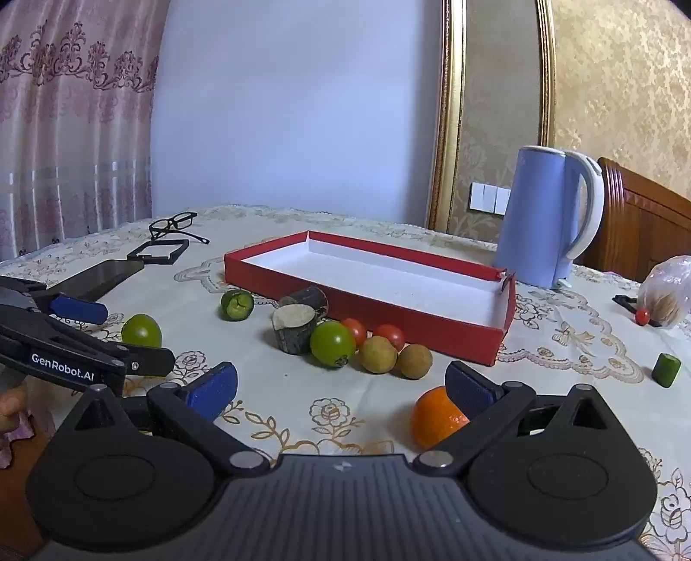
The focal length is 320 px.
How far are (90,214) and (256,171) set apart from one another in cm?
73.5

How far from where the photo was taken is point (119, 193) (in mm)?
1139

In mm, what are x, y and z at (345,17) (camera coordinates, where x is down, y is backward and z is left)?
(-1015, -899, -15)

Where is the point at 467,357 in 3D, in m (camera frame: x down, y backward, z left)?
(0.059, -0.255, -0.107)

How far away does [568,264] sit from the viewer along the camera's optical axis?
1.432 ft

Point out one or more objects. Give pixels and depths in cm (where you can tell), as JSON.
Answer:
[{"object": "plastic bag", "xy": [667, 294]}, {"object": "orange", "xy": [434, 417], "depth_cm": 15.9}, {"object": "small red fruit", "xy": [642, 316]}]

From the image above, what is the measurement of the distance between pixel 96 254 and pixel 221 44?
1.106 m

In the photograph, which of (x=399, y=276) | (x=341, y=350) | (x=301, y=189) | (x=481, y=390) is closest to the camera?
(x=481, y=390)

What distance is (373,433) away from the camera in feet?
0.589

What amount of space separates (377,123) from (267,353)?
1.020 m

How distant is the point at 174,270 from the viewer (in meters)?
0.407

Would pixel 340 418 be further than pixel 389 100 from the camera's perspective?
No

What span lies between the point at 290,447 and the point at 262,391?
5.2 centimetres

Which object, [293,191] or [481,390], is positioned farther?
[293,191]

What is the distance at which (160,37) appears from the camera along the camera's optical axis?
3.238 feet

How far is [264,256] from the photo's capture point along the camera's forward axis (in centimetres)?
43.4

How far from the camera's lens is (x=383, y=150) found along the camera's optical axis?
3.473 feet

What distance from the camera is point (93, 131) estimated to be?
88.8 cm
